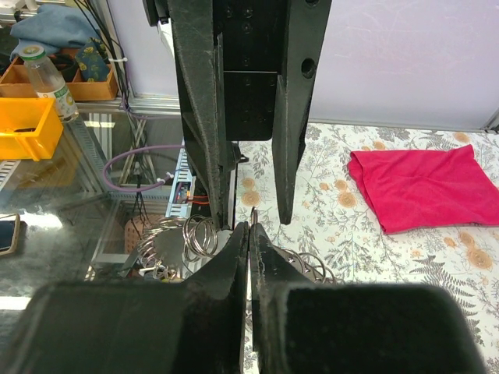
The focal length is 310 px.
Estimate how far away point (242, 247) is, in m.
0.110
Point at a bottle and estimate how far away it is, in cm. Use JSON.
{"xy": [47, 71], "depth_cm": 63.4}
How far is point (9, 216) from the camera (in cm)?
55.6
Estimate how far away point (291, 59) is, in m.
0.148
